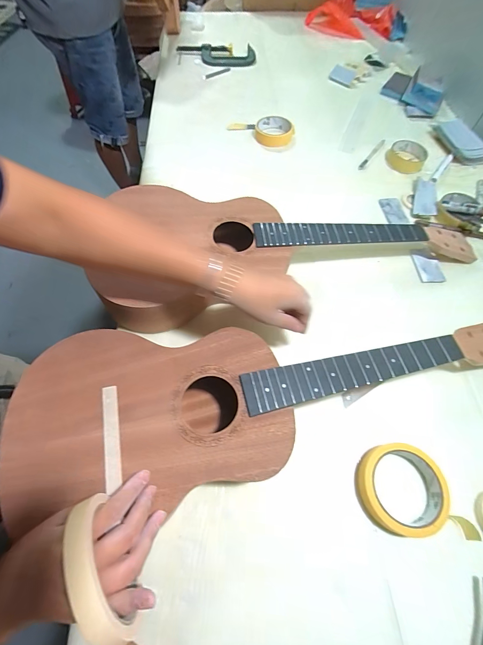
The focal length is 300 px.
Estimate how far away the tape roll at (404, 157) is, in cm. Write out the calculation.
Opposite edges: (385, 156), (427, 156)
True size ≈ 9.2 cm
Size in pixels = 427 - 385 = 42 px
Distance from the camera = focal length · true size / size in pixels = 300 · 9.2 / 42 = 65.7 cm
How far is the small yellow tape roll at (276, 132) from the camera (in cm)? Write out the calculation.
Opposite edges: (253, 133), (294, 133)
True size ≈ 9.5 cm
Size in pixels = 294 - 253 = 41 px
Distance from the camera = focal length · true size / size in pixels = 300 · 9.5 / 41 = 69.5 cm
